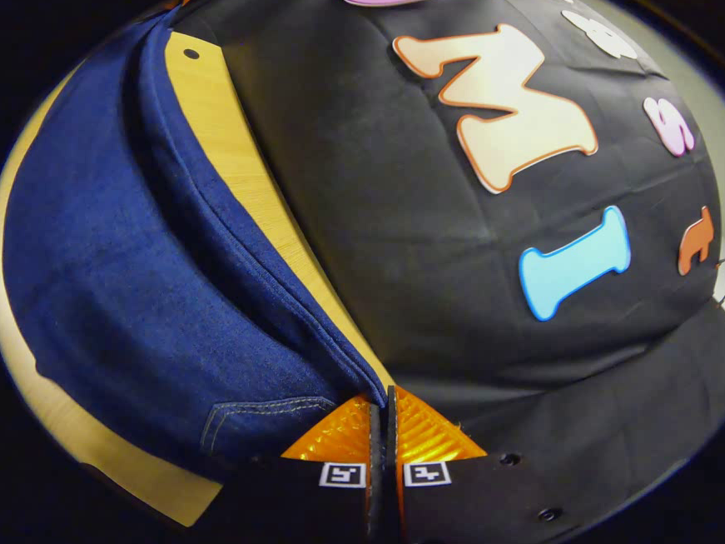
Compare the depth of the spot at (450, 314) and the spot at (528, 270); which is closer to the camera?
The spot at (528, 270).

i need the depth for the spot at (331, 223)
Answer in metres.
0.481 meters.

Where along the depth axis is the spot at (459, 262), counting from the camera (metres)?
0.455 meters.

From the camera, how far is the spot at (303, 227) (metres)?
0.510 meters.

